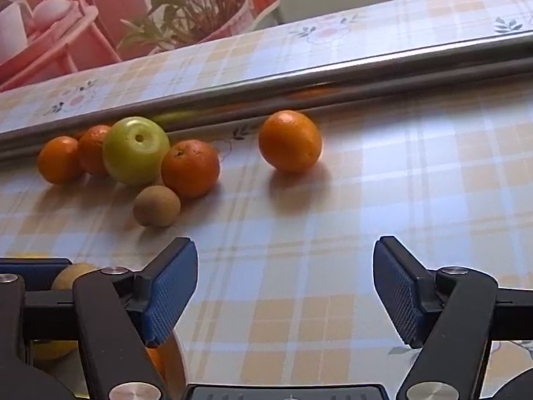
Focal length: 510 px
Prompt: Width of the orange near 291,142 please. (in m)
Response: 0.038 m

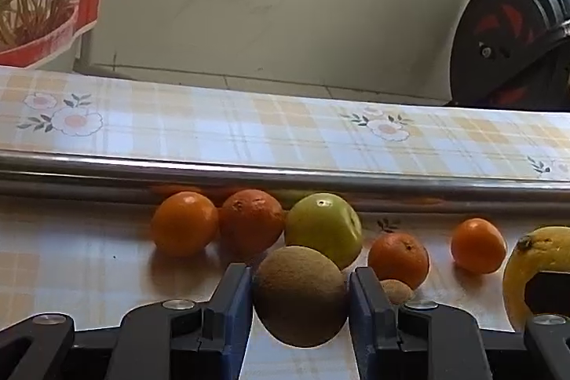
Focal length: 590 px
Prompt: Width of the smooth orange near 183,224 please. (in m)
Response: 0.040 m

